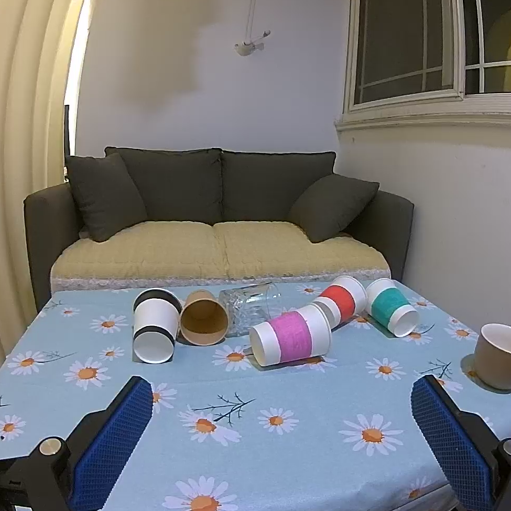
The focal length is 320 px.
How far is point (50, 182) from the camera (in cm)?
124.2
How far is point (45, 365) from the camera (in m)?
0.342
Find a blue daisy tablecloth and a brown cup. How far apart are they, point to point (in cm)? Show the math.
Blue daisy tablecloth: at (283, 442), depth ≈ 29.5 cm
Brown cup: at (204, 317), depth ≈ 46.4 cm
Gap across the image ≈ 15.9 cm
Depth gap = 46.4 − 29.5 = 16.9 cm
Total distance = √(gap across the image² + depth gap²) = √(15.9² + 16.9²) = 23.2 cm
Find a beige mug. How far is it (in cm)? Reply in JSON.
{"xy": [504, 357], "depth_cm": 35.0}
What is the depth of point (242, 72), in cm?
133.8
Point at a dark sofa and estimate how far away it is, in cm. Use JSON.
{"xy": [220, 232], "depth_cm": 121.0}
